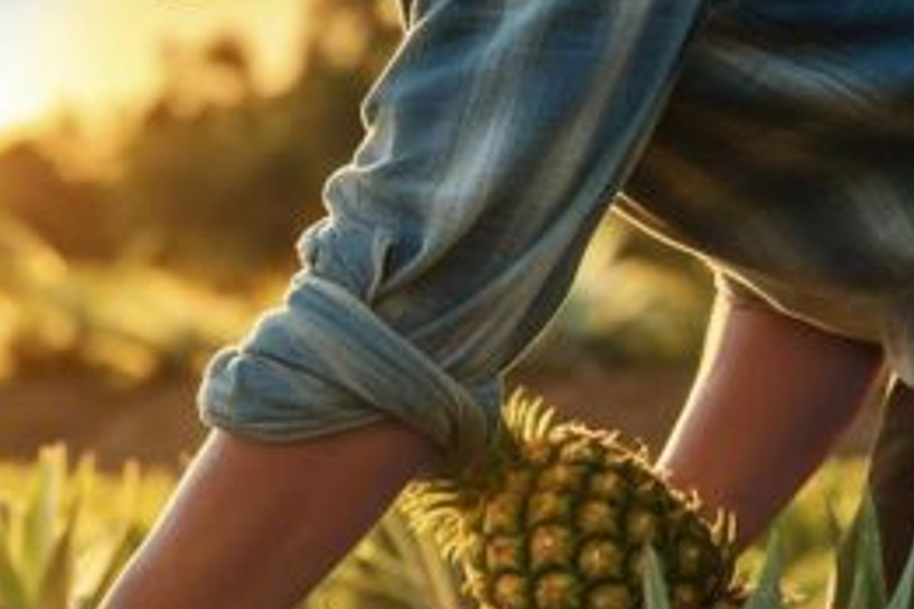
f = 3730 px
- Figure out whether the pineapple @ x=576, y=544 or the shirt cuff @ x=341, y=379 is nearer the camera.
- Pretty sure it's the shirt cuff.
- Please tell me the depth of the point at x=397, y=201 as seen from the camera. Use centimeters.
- It's 176.9 cm away.
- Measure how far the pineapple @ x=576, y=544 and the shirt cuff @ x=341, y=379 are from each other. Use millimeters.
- That's roughly 362 mm.
